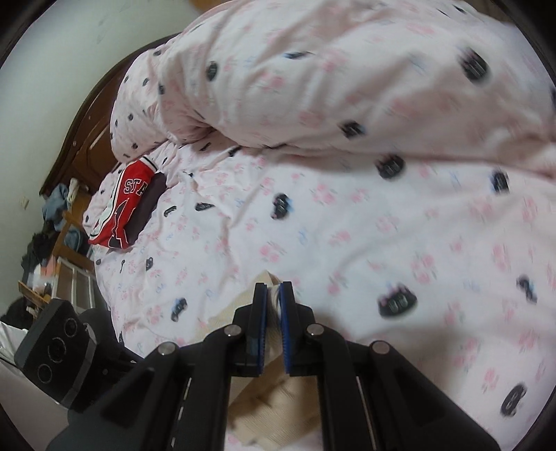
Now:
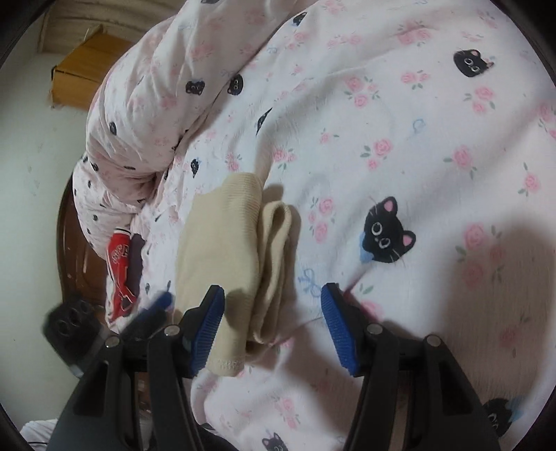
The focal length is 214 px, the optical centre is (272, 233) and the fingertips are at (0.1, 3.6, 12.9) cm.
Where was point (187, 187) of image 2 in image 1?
[258, 215]
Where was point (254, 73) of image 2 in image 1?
[419, 181]
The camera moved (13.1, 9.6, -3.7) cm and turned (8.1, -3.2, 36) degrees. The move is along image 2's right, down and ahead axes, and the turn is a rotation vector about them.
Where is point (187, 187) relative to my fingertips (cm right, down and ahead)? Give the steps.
Same point in image 1: (258, 215)
Lens distortion: too large to triangulate
Depth ≈ 30.8 cm
Right of the camera ≈ -13.1 cm
Down from the camera ≈ -7.1 cm
From the fingertips = (right, down, depth) - fingertips = (-13.1, -7.1, 30.8) - (0.1, 3.6, 12.9) = (-13.2, -10.7, 17.9) cm
If I closed now, would that point be between the fingertips? no
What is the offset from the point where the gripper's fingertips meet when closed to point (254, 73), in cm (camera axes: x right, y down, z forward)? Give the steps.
Same point in image 1: (419, 181)
Lens distortion: too large to triangulate
Depth ≈ 21.9 cm
Right of the camera ≈ -2.3 cm
Down from the camera ≈ -20.8 cm
From the fingertips = (right, down, depth) - fingertips = (-2.3, -20.8, 21.9) - (0.1, 3.6, 12.9) = (-2.4, -24.4, 9.0) cm
If I closed now, would that point be between the fingertips? no
